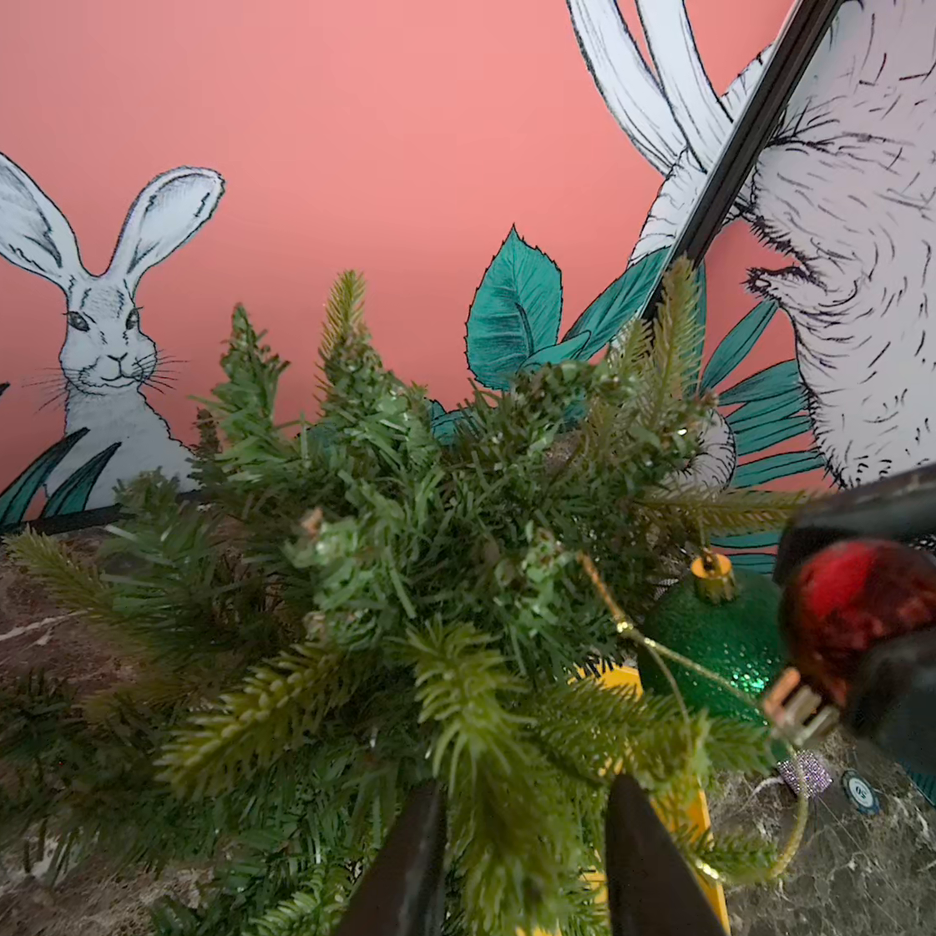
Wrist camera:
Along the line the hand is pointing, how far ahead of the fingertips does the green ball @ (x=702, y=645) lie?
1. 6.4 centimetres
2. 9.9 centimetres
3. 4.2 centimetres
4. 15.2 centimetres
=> 1.
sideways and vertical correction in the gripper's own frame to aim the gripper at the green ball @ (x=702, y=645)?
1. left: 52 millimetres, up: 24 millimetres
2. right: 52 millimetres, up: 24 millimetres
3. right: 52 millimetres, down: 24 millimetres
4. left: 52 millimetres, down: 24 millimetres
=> 3.
